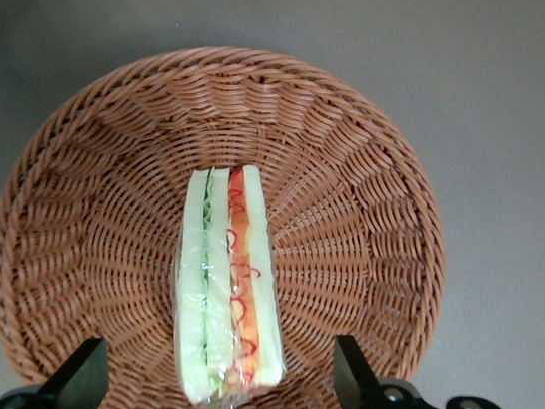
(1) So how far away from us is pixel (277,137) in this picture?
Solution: 28.1 cm.
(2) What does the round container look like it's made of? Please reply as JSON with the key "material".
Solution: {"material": "woven wicker"}
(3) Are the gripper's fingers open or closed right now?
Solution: Open, spread wide apart
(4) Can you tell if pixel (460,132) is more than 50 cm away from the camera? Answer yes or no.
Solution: No.
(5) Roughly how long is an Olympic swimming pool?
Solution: 50 metres
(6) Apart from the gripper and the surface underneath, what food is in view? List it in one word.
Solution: Sandwich
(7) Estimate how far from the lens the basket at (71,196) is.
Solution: 26.4 cm.
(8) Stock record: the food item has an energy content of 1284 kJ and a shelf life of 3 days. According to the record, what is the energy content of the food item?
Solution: 1284 kJ
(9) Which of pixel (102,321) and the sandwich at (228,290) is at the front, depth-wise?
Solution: The sandwich at (228,290).
